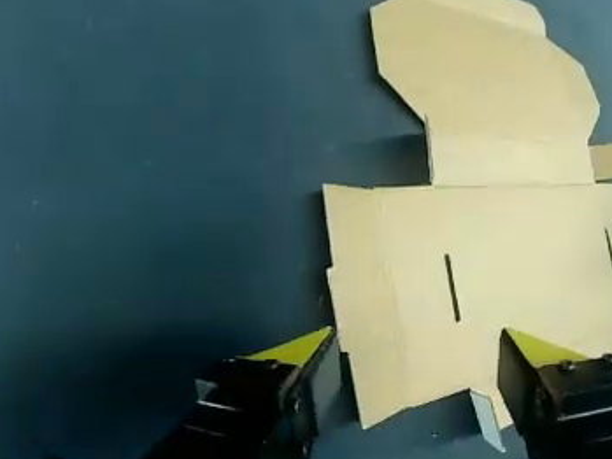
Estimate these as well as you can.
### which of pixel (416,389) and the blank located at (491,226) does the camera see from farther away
blank located at (491,226)

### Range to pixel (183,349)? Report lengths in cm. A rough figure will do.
19

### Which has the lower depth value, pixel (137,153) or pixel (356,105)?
pixel (137,153)

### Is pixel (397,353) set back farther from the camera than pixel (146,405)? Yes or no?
Yes.

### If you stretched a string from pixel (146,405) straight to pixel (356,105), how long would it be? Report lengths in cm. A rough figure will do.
22

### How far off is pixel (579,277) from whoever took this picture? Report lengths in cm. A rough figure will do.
25

